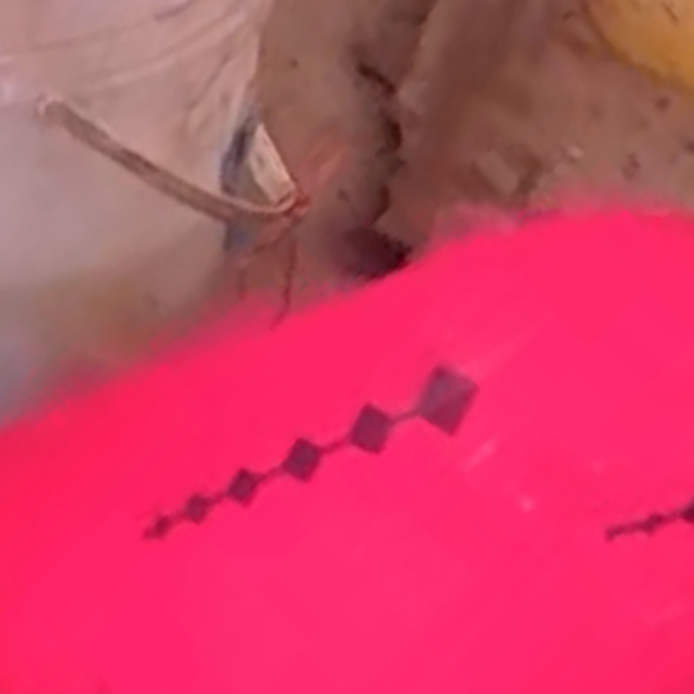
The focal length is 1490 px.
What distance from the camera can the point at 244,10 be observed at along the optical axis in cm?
73.3

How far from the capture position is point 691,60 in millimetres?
1324

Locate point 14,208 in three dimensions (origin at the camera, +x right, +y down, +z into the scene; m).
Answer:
(-0.159, -0.067, 0.721)

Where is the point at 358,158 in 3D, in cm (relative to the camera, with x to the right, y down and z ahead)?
(0.9, -15.2, 118.8)

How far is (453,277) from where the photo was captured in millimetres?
329

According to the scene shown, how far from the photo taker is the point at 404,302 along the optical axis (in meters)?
0.33

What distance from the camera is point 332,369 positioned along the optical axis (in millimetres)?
318

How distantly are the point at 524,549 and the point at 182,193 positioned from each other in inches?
18.77

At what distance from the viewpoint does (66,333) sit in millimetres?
784

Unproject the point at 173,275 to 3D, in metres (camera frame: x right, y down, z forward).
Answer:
(-0.091, -0.038, 0.787)

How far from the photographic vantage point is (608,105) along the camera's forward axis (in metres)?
1.26

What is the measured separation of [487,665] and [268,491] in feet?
0.19

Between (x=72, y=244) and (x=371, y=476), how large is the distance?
18.85 inches

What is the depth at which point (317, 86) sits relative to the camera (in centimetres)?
125.9

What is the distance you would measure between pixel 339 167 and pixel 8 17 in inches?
21.82

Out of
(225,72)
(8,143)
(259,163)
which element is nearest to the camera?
(8,143)

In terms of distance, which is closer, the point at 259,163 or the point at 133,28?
the point at 133,28

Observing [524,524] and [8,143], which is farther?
[8,143]

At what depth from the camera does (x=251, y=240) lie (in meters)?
0.89

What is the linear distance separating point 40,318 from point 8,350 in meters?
0.02

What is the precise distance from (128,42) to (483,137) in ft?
1.96

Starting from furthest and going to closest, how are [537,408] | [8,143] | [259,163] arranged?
[259,163] > [8,143] > [537,408]
